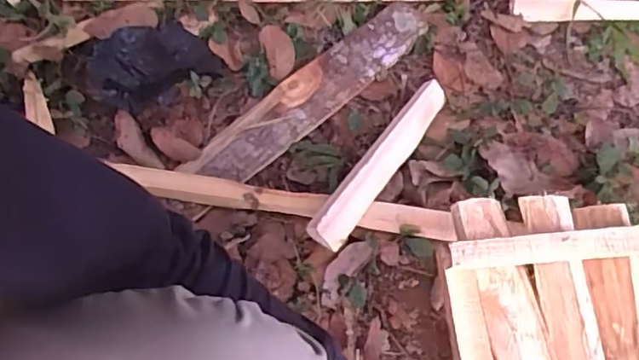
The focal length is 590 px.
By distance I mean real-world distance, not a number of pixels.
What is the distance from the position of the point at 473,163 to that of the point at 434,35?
0.265 m

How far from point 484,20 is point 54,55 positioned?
0.715 meters

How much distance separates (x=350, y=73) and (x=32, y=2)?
1.691 ft

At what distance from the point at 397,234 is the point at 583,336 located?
33.8 centimetres

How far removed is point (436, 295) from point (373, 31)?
1.525 feet

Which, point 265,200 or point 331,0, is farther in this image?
point 331,0

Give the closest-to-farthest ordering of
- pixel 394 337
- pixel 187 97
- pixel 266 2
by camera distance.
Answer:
1. pixel 394 337
2. pixel 187 97
3. pixel 266 2

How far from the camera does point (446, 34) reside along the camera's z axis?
103.4cm

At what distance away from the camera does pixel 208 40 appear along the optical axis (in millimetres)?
967

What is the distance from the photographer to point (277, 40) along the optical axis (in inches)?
38.90

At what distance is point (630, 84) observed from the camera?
1.003 m

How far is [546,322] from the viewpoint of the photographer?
564 mm

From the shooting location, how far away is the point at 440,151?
3.055 feet

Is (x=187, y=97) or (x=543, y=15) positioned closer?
(x=187, y=97)

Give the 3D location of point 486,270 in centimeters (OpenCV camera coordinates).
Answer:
(15.7, 8.5, 55.8)

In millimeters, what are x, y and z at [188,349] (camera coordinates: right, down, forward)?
(-63, 82, 287)

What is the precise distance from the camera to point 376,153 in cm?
88.7

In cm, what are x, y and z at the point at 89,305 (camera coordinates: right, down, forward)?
(-13.8, 7.5, 35.7)

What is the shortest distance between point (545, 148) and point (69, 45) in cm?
76.0

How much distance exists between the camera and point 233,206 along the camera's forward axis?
2.764 feet

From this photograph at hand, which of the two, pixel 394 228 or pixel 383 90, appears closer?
pixel 394 228

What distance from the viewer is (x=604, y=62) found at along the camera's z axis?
1013 millimetres

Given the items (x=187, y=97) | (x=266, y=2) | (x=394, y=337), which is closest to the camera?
(x=394, y=337)
